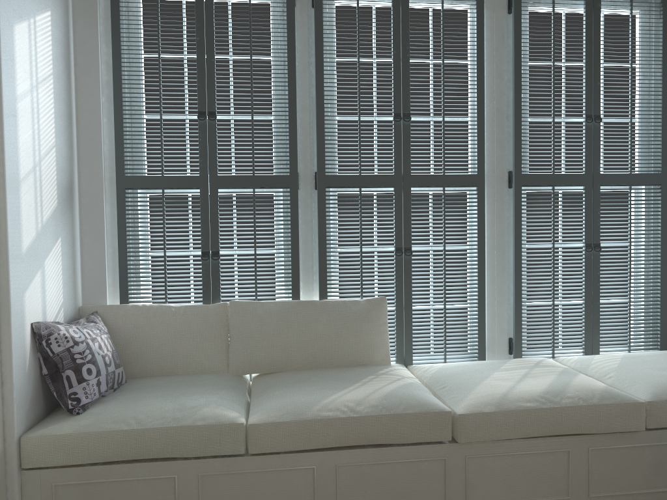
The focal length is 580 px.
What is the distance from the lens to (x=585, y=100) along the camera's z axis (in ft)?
9.86

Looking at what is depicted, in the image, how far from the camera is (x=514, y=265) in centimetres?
300

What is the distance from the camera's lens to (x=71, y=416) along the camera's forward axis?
213 centimetres

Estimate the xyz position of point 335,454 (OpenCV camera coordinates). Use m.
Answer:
(0.01, 0.76, 2.15)

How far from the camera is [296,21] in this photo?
2.87 metres

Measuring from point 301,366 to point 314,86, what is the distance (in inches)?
54.3

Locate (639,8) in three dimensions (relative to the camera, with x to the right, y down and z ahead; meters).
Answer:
(1.64, -1.29, 3.10)

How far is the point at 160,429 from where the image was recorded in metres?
2.07

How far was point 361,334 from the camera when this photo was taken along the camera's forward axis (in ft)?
9.06

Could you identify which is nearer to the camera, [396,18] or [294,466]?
[294,466]

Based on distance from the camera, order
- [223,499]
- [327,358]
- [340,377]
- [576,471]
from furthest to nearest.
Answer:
[327,358]
[340,377]
[576,471]
[223,499]

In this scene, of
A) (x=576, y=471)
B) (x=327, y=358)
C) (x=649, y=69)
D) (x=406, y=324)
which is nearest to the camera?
(x=576, y=471)

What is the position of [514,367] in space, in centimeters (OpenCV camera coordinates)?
(84, 55, 270)

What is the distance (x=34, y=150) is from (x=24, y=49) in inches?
14.3

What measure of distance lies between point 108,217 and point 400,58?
1.63 m

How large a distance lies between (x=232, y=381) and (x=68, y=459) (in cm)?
74

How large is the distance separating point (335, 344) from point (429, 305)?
55 centimetres

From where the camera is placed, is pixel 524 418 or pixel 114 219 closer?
pixel 524 418

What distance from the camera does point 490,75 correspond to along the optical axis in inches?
118

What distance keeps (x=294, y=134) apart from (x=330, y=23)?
1.97 feet

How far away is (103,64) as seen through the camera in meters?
2.76

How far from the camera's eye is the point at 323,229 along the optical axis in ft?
9.40

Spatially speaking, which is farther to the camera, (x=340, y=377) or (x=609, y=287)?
(x=609, y=287)
